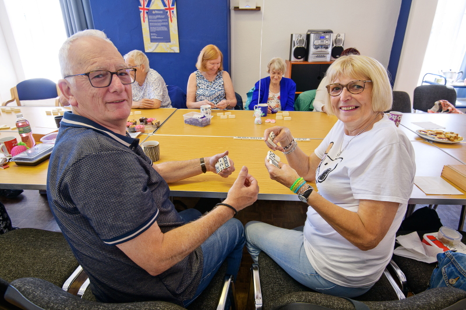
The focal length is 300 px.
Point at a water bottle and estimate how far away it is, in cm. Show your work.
Position in the image: (25, 131)
Opposite edges: (18, 113), (31, 146)
Apparent size = sqrt((31 - 18)**2 + (146 - 113)**2) = 35 px
Physical size ~ 17.4 cm
Depth = focal length * physical size / apparent size = 300 * 17.4 / 35 = 149.1 cm
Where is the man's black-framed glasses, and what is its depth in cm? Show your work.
Position in the image: (108, 76)
Opposite edges: (65, 78), (135, 75)
Apparent size = sqrt((135 - 65)**2 + (78 - 75)**2) = 70 px
Physical size ~ 19.2 cm
Depth = focal length * physical size / apparent size = 300 * 19.2 / 70 = 82.3 cm
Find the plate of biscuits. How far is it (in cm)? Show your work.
Position in the image: (440, 135)
Opposite edges: (416, 132), (462, 139)
Apparent size = sqrt((462 - 416)**2 + (139 - 132)**2) = 47 px
Physical size ~ 24.0 cm
Depth = focal length * physical size / apparent size = 300 * 24.0 / 47 = 153.2 cm
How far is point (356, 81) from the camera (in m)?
0.938
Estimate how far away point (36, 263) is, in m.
1.012
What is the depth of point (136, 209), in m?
0.681
